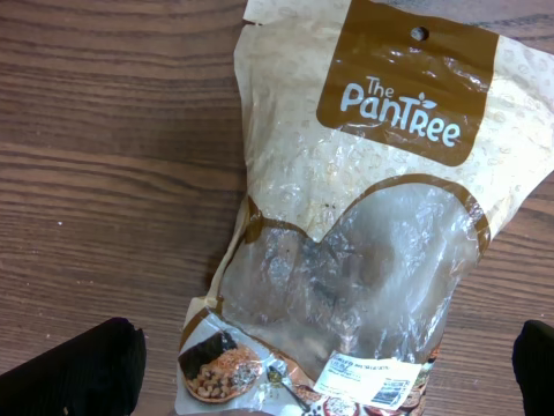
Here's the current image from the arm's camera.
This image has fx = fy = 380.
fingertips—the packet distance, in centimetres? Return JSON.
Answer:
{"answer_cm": 10.7}
